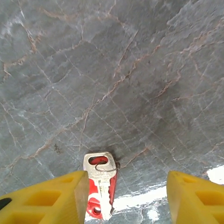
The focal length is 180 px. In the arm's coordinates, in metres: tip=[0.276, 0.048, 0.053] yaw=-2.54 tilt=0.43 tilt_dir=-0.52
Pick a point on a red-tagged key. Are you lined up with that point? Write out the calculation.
Red-tagged key: at (99, 180)
Spot straight below the gripper: (138, 155)
Offset right in the image ~ -0.029 m
Offset up in the image ~ -0.019 m
Image right, in the arm's axes = (cos(yaw), sin(yaw)) = (cos(-2.54), sin(-2.54)) = (-0.824, -0.566)
Image up, in the arm's axes = (-sin(yaw), cos(yaw)) = (0.566, -0.824)
Move = offset right * image right + offset up * image up = -0.029 * (-0.824, -0.566) + (-0.019) * (0.566, -0.824) = (0.013, 0.032) m
New position = tip + move = (0.276, 0.048) + (0.013, 0.032) = (0.289, 0.080) m
Distance to move = sqrt(0.013**2 + 0.032**2) = 0.035 m
Lined up (within 0.02 m)? 0.035 >= 0.02, so no
